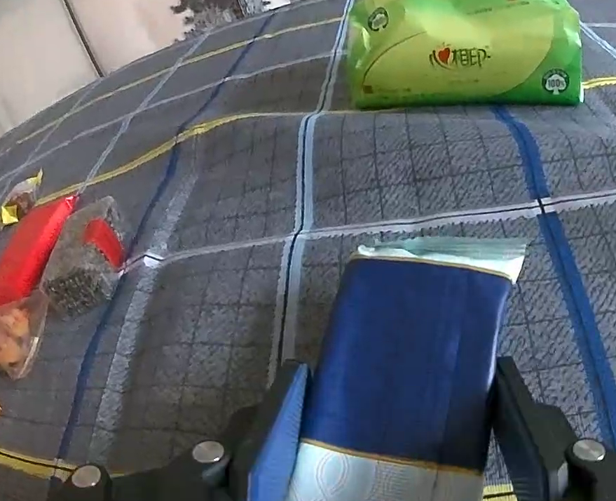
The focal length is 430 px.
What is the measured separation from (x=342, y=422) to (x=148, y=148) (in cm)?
28.2

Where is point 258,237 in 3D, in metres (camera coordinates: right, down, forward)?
(-0.022, -0.006, 0.194)

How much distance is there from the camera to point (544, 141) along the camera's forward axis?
17.3 centimetres

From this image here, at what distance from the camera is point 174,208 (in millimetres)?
240

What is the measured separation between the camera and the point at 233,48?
0.442 m

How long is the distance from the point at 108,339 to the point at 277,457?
131 mm

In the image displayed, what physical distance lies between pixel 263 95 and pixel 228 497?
0.955 ft

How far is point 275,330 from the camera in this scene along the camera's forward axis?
0.513ft

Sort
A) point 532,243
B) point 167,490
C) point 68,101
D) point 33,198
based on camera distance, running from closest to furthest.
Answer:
point 167,490 < point 532,243 < point 33,198 < point 68,101

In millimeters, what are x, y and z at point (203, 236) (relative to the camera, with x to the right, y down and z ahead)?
(-52, -7, 210)

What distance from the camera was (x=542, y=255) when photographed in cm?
14.0

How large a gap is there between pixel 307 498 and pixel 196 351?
83 millimetres

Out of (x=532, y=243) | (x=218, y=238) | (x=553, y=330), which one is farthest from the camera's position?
(x=218, y=238)

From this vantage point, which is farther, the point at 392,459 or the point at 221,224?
the point at 221,224

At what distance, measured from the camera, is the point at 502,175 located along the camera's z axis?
169 millimetres

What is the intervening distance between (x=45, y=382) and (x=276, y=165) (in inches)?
6.56

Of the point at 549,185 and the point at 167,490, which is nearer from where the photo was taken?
the point at 167,490

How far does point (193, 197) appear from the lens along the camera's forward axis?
9.43 inches

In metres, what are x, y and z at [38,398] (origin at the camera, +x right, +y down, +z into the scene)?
(-0.140, 0.072, 0.178)

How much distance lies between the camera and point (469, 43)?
0.192m

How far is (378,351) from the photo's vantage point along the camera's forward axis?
110mm

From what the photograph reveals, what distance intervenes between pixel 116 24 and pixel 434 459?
1262mm

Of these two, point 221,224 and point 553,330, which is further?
point 221,224
